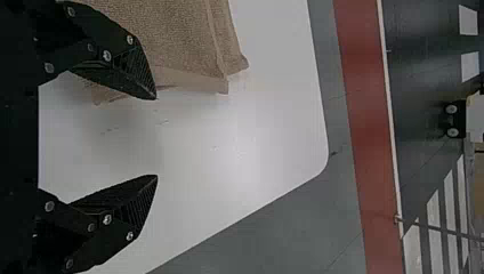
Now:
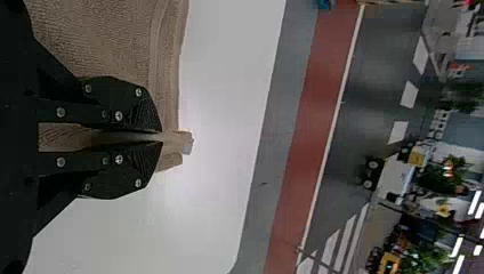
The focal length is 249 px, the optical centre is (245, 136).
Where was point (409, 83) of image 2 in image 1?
[462, 7]
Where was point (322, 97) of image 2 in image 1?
[363, 51]
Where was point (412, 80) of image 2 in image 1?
[465, 4]
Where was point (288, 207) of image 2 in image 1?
[368, 175]
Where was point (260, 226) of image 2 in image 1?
[346, 200]
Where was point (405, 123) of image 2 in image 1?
[475, 54]
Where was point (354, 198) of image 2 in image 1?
[441, 154]
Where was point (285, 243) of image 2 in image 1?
[380, 215]
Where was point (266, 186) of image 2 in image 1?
[337, 156]
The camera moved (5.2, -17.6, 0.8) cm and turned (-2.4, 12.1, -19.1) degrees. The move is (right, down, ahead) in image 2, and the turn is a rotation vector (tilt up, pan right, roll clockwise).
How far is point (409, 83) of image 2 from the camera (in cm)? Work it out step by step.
Same point in image 1: (462, 7)
Lens distortion: small
Without the rotation = (462, 7) rotated by (2.4, -12.1, 19.1) degrees = (412, 75)
Shift in y = 75 - 83 = -8 px, too small to triangulate
Estimated depth ≈ 582.7 cm
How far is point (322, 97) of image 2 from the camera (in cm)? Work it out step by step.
Same point in image 1: (363, 51)
Lens distortion: small
Without the rotation = (363, 51) rotated by (2.4, -12.1, 19.1) degrees = (326, 79)
Shift in y = 79 - 97 = -18 px
Pixels from centre = 79 - 136 = -57 px
Depth = (focal length × move down - pixels from centre × move ahead) / shift = (249 × (-17.6) - (-57) × 0.8) / (-18) = (-4382.4 - (-45.6)) / (-18) = -4336.8 / (-18) = 240.9 cm
